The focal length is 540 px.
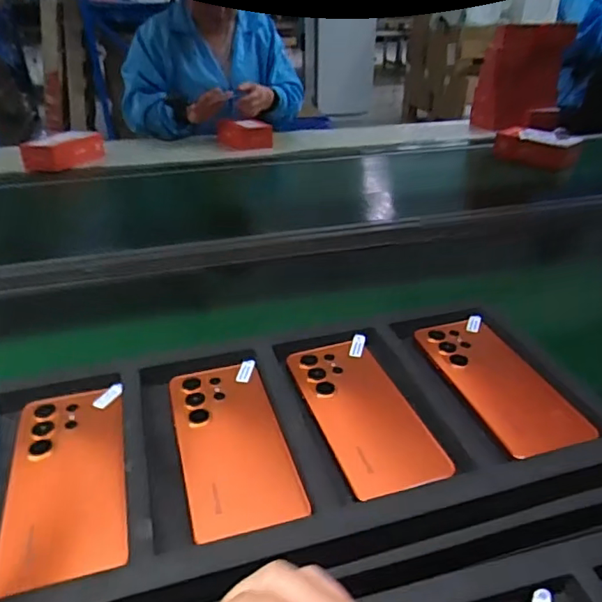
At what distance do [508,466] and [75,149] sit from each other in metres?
1.211

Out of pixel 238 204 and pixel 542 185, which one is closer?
pixel 542 185

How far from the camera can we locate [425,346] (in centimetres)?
50.1

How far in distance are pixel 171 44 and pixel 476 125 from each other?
2.944 ft

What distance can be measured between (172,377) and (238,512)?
0.152 meters

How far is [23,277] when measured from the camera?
800 mm

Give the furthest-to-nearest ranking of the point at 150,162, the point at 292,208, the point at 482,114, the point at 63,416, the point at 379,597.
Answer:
the point at 292,208, the point at 482,114, the point at 150,162, the point at 63,416, the point at 379,597

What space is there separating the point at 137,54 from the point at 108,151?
319 millimetres

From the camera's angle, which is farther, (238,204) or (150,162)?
(238,204)

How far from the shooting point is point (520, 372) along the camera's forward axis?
0.464 meters

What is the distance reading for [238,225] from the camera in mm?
1609

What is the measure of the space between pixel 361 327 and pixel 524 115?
1212 mm

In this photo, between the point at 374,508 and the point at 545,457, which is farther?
the point at 545,457

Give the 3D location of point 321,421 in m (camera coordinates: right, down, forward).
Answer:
(0.016, 0.096, 0.424)

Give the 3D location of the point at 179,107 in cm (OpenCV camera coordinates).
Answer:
(-33.7, -53.8, 149.9)

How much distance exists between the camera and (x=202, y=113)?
143.1cm

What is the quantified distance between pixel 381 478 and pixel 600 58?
172.7 cm

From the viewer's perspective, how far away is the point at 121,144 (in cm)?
143.9

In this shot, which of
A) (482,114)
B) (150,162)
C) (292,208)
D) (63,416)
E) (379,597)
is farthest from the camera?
(292,208)

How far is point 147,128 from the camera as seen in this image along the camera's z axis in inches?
59.43

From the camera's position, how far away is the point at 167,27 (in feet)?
4.762

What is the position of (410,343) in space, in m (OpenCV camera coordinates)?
(0.104, 0.041, 0.508)

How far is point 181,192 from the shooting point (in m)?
1.597
